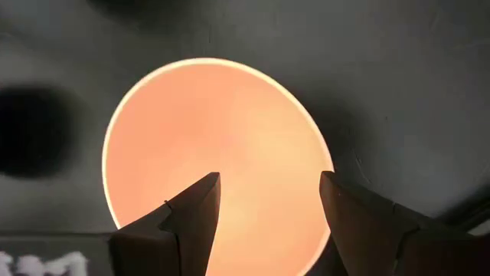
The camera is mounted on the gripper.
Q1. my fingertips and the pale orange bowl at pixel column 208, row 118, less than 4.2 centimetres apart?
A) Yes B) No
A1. B

